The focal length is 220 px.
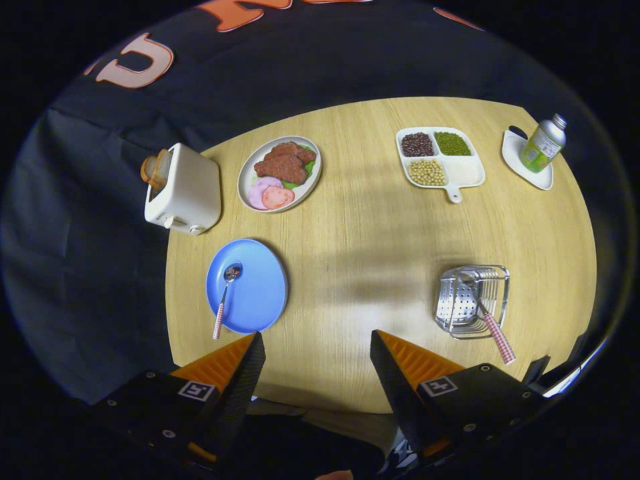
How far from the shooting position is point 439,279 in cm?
30.4

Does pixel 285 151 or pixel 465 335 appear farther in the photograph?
pixel 285 151

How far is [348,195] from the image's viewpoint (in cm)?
38.9

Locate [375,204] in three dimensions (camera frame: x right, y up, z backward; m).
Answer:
(0.097, 0.072, -0.368)

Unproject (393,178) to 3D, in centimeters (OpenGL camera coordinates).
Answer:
(13.3, 12.9, -36.6)

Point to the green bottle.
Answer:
(542, 145)

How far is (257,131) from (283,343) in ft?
2.043

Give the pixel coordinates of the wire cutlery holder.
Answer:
(473, 300)

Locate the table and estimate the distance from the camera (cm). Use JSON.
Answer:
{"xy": [377, 227], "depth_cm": 35.8}

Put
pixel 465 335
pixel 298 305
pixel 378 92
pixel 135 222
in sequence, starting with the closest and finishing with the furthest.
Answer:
pixel 465 335
pixel 298 305
pixel 378 92
pixel 135 222

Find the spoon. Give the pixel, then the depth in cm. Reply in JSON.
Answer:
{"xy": [233, 272], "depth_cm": 41.6}

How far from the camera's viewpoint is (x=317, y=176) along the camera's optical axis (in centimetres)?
39.2

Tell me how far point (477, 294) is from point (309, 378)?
34.0cm

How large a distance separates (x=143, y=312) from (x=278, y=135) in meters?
0.935

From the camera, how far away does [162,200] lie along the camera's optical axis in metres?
0.342

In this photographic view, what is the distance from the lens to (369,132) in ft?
1.342

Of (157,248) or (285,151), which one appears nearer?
(285,151)

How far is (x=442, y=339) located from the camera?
27.6 cm

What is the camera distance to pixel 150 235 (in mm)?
775

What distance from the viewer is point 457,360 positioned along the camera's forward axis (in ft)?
0.835

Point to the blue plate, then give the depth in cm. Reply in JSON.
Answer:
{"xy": [257, 287], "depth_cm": 40.5}

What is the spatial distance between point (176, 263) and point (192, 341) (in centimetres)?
25.3
